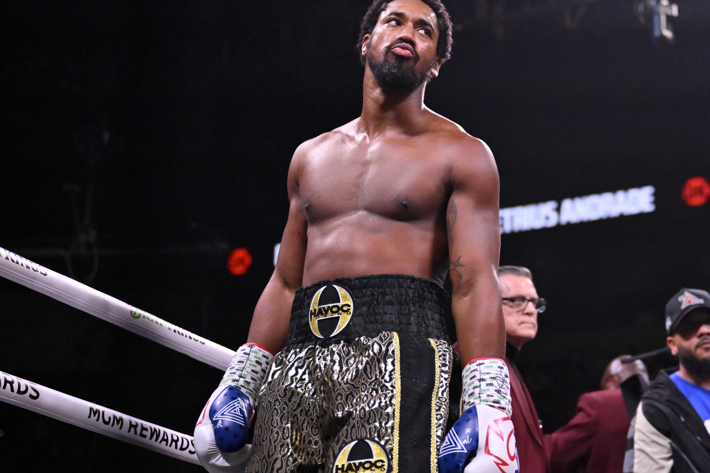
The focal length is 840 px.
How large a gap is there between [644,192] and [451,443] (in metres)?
7.31

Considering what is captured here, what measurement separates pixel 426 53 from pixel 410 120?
0.15 m

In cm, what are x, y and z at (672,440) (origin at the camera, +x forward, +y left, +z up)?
(287, -111, -71)

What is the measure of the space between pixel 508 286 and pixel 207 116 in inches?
175

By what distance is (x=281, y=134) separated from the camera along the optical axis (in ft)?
25.5

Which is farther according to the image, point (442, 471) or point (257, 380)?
point (257, 380)

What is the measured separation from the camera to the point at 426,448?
1.40 metres

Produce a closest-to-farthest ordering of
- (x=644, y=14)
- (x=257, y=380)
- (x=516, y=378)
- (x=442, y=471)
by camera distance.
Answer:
(x=442, y=471)
(x=257, y=380)
(x=516, y=378)
(x=644, y=14)

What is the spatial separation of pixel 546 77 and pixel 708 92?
1.49m

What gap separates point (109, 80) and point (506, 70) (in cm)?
361

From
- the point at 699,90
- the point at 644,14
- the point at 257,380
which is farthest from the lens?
the point at 699,90

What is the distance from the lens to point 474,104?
8055 millimetres

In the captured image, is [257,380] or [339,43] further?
[339,43]

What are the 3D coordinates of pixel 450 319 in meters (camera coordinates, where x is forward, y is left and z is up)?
(8.03, -0.92, -0.80)

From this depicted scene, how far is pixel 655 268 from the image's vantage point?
8284mm

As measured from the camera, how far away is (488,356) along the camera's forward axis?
1484 mm

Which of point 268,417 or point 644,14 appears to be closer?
point 268,417

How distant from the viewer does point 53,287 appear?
1705 mm

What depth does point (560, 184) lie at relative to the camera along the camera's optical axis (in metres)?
8.34

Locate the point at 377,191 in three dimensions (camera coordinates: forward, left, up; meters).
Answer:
(1.63, -0.04, 0.09)

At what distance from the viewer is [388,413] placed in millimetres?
1397

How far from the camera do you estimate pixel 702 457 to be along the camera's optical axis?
9.14 ft

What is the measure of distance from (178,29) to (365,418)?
16.9ft
